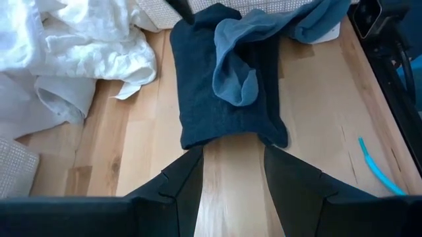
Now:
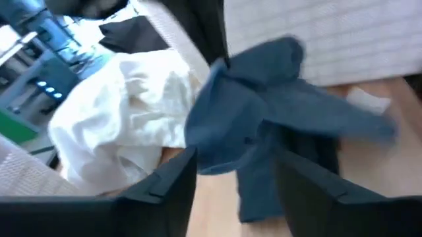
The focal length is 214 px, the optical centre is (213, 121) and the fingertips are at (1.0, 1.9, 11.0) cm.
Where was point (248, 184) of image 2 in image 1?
[189, 109]
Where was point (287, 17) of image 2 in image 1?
out of view
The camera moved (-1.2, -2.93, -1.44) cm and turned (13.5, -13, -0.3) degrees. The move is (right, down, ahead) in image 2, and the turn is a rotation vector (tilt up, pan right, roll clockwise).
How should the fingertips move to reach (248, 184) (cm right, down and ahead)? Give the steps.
Match in image 1: (189, 109)
Lens distortion: small
With the camera's turn undone = (189, 109) rotated by (-13.5, 13, 0.3) degrees = (238, 160)
Parallax in y = 160 - 184 = -24 px
Pixels from centre = 160 - 121 = 39 px
Depth = (focal length * move down - pixels from centre * move ahead) / parallax = (214 * (-2.93) - 39 * (-1.44)) / (-24) = (-627.02 - (-56.16)) / (-24) = -570.86 / (-24) = 23.8 cm
Right of the camera = (x - centre x) * depth / focal length = (248 - 213) * 23.8 / 214 = 3.9 cm
Down from the camera = (y - centre y) * depth / focal length = (184 - 121) * 23.8 / 214 = 7.0 cm
Offset = (right, down, depth) - fingertips = (3.9, 7.0, 23.8) - (1.0, 1.9, 11.0) = (2.9, 5.1, 12.8) cm
Would the fingertips close on that exact spot? no
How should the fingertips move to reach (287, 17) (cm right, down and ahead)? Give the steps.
Match in image 1: out of view, so can't triangulate
Depth: about 25.6 cm
Right of the camera: about 9.0 cm
Down from the camera: about -12.6 cm
Offset = (right, down, depth) - fingertips = (9.0, -12.6, 25.6) - (1.0, 1.9, 11.0) = (8.0, -14.5, 14.6) cm
Would the fingertips close on that exact spot? no
